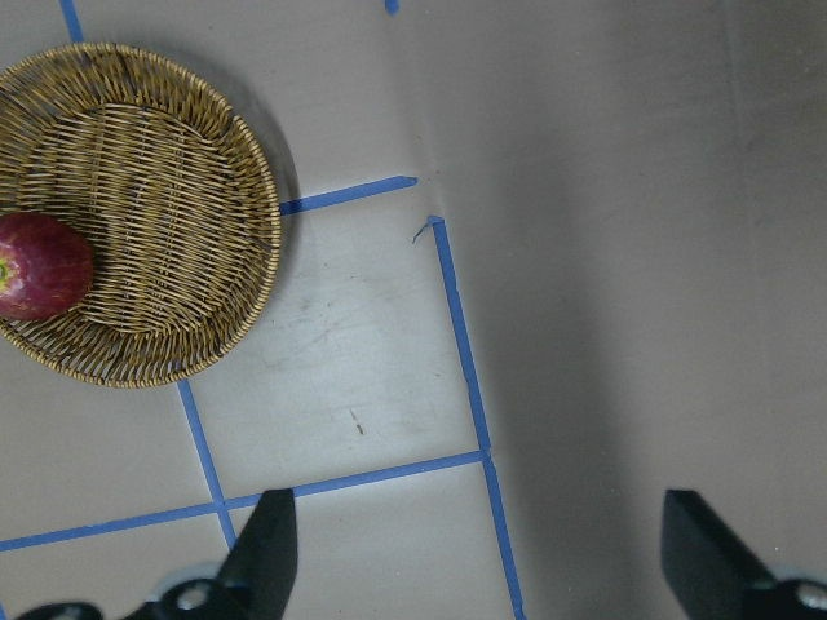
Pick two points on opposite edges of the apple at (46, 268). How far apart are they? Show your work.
Actual span ≈ 7.5 cm
Edge pixels: (46, 215), (46, 318)
Span in the image = 318 - 215 = 103 px
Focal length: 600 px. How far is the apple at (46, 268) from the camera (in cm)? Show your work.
Depth = focal length × actual span / span in the image = 600 × 7.5 / 103 = 43.7 cm
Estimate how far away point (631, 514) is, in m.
0.525
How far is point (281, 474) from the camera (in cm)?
52.2
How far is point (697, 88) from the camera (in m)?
0.447
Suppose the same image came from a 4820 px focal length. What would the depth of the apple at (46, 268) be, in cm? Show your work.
Depth = focal length × actual span / span in the image = 4820 × 7.5 / 103 = 351.0 cm
